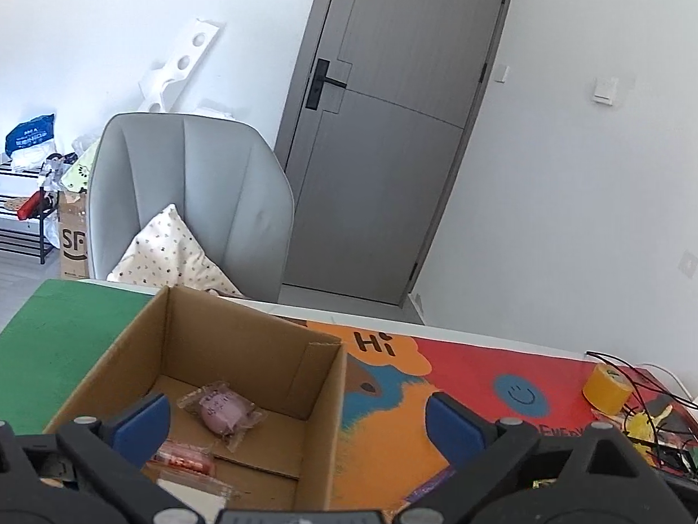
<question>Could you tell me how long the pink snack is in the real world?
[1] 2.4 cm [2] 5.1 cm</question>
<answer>2</answer>
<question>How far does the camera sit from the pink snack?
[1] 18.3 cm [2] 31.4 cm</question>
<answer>2</answer>
